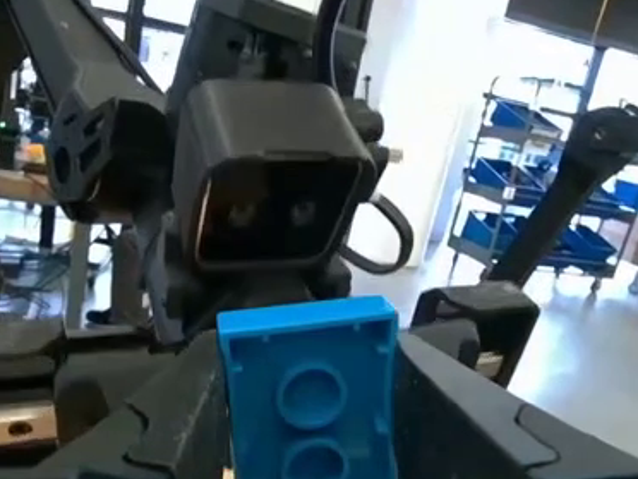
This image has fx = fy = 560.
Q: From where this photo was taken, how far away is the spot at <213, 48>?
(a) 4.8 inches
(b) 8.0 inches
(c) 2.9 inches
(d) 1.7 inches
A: (b) 8.0 inches
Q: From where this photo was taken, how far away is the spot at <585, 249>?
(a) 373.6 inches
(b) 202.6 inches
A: (b) 202.6 inches
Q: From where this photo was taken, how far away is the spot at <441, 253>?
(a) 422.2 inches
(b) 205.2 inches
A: (b) 205.2 inches
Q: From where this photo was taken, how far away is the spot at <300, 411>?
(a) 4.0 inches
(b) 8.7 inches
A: (a) 4.0 inches
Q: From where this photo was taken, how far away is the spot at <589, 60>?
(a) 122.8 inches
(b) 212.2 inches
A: (b) 212.2 inches
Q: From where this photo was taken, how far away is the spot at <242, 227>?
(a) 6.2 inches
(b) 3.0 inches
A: (a) 6.2 inches
